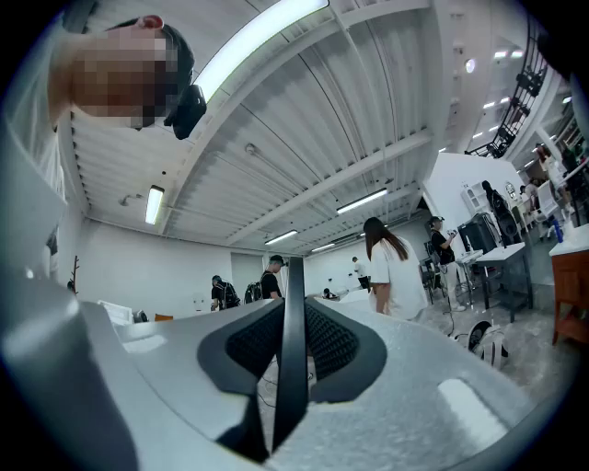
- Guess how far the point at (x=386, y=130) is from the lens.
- Estimated at 153.1 cm.
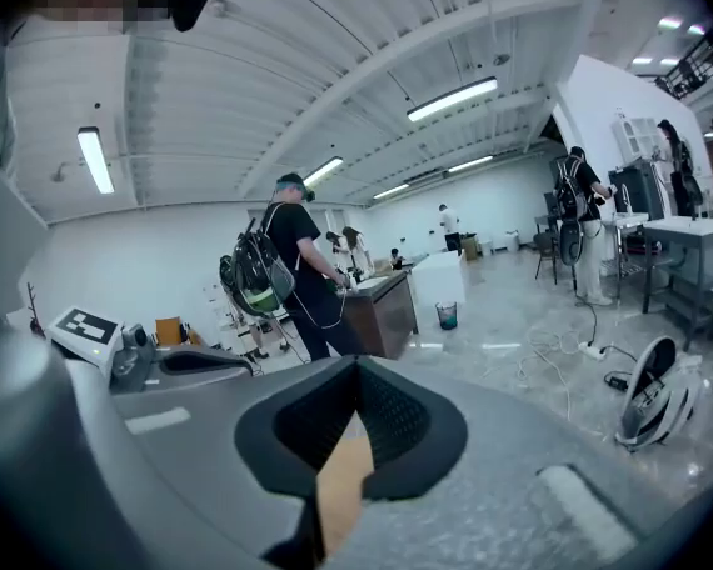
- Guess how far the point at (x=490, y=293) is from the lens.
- Estimated at 241.7 cm.
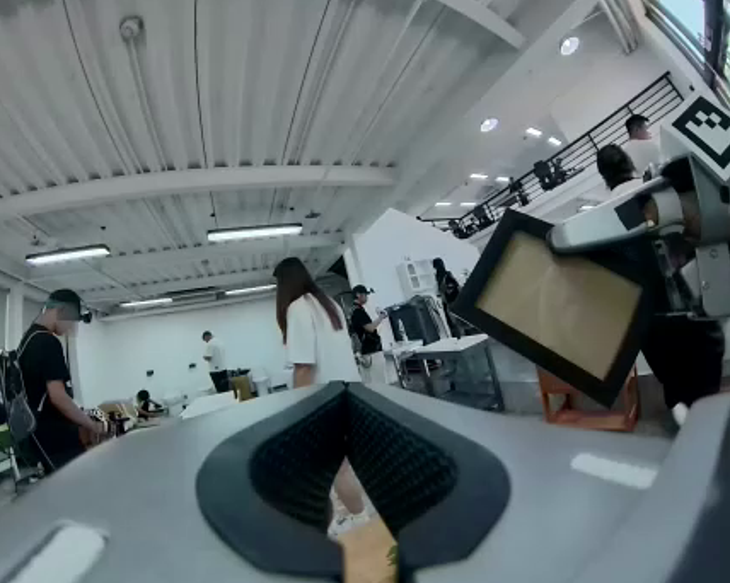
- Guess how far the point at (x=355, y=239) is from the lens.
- Estimated at 428.8 cm.
